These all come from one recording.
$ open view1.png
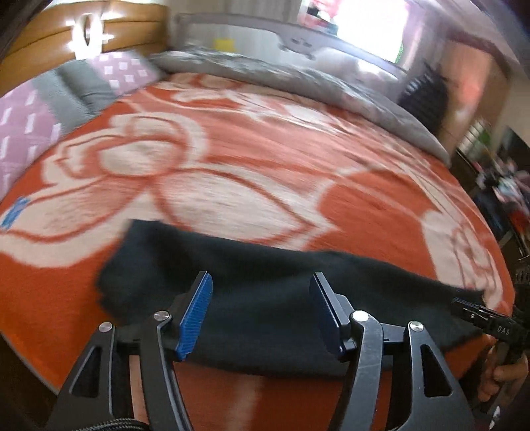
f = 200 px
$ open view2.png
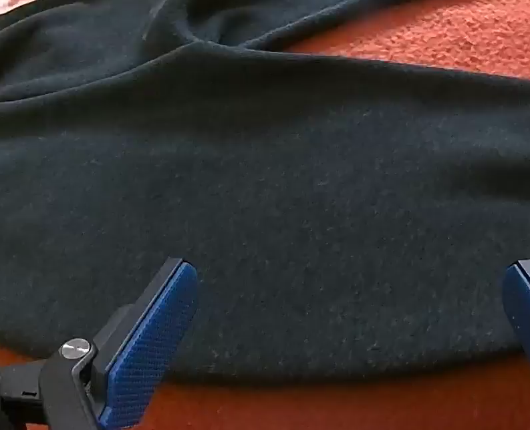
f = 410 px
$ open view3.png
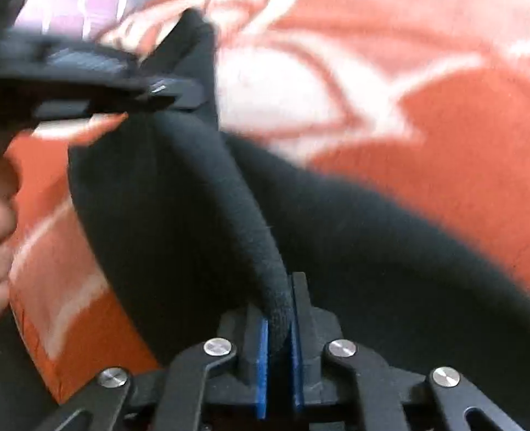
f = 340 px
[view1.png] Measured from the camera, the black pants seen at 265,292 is 238 millimetres away.
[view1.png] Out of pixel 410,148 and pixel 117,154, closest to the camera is pixel 117,154.
